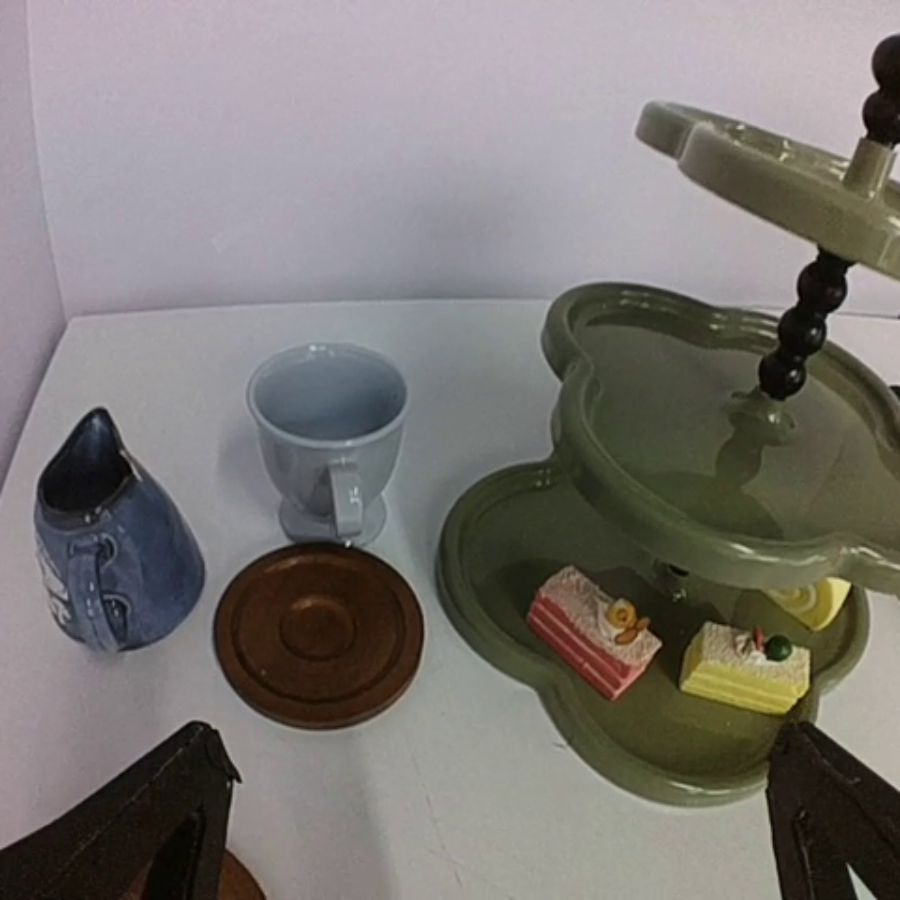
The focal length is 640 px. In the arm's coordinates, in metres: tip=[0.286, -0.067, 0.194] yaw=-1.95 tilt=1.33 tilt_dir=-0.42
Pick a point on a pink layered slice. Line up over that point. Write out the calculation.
Pink layered slice: at (565, 608)
Going straight down, the gripper lands: below the image
Gap right in the image: about 0.059 m
Gap up in the image: about 0.150 m
Image right, in the arm's axes = (cos(yaw), sin(yaw)) = (cos(-1.95), sin(-1.95)) = (-0.370, -0.929)
Image up, in the arm's axes = (-sin(yaw), cos(yaw)) = (0.929, -0.370)
Move = gap right * image right + gap up * image up = 0.059 * (-0.370, -0.929) + 0.150 * (0.929, -0.370) = (0.118, -0.110) m
Target = tip + move = (0.286, -0.067) + (0.118, -0.110) = (0.404, -0.177) m
Length of the move = sqrt(0.118^2 + (-0.110)^2) = 0.161 m
Lined up before the move (within 0.02 m)? 0.161 >= 0.02, so no
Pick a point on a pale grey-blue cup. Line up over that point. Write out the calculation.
Pale grey-blue cup: at (327, 404)
Going straight down, the gripper lands: below the image
Gap right in the image: about -0.081 m
Gap up in the image: about 0.247 m
Image right, in the arm's axes = (cos(yaw), sin(yaw)) = (cos(-1.95), sin(-1.95)) = (-0.370, -0.929)
Image up, in the arm's axes = (-sin(yaw), cos(yaw)) = (0.929, -0.370)
Move = gap right * image right + gap up * image up = -0.081 * (-0.370, -0.929) + 0.247 * (0.929, -0.370) = (0.259, -0.016) m
Target = tip + move = (0.286, -0.067) + (0.259, -0.016) = (0.545, -0.083) m
Length of the move = sqrt(0.259^2 + (-0.016)^2) = 0.259 m
Lined up before the move (within 0.02 m)? 0.259 >= 0.02, so no
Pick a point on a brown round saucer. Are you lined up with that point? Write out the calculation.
Brown round saucer: at (319, 629)
Going straight down, the gripper lands: below the image
Gap right in the image: about -0.064 m
Gap up in the image: about 0.139 m
Image right, in the arm's axes = (cos(yaw), sin(yaw)) = (cos(-1.95), sin(-1.95)) = (-0.370, -0.929)
Image up, in the arm's axes = (-sin(yaw), cos(yaw)) = (0.929, -0.370)
Move = gap right * image right + gap up * image up = -0.064 * (-0.370, -0.929) + 0.139 * (0.929, -0.370) = (0.153, 0.008) m
Target = tip + move = (0.286, -0.067) + (0.153, 0.008) = (0.439, -0.059) m
Length of the move = sqrt(0.153^2 + 0.008^2) = 0.153 m
Lined up (within 0.02 m)? 0.153 >= 0.02, so no
